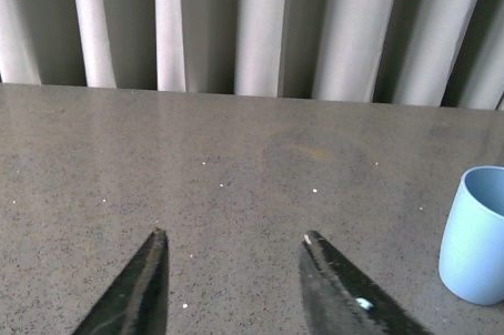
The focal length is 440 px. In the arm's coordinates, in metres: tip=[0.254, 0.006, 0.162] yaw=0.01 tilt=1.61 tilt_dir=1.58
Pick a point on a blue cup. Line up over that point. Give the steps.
Blue cup: at (494, 244)
Where the gripper would land: below the image
Error right in the image ≈ 0.230 m
Error up in the image ≈ 0.184 m
Image right, in the arm's axes = (cos(yaw), sin(yaw)) = (cos(0.01), sin(0.01)) = (1.000, 0.010)
Image up, in the arm's axes = (-sin(yaw), cos(yaw)) = (-0.010, 1.000)
Move = error right * image right + error up * image up = 0.230 * (1.000, 0.010) + 0.184 * (-0.010, 1.000) = (0.228, 0.186) m
Goal = tip + move = (0.254, 0.006) + (0.228, 0.186) = (0.482, 0.192) m
Distance to move = sqrt(0.228^2 + 0.186^2) = 0.294 m
Lined up to begin with (within 0.02 m)? 0.294 >= 0.02, so no
